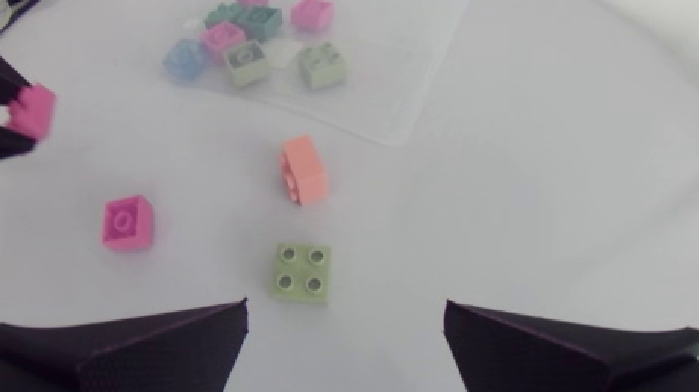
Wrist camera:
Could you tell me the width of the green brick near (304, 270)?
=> I'd say 3.0 cm.
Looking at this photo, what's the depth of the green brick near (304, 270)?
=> I'd estimate 18.8 cm.
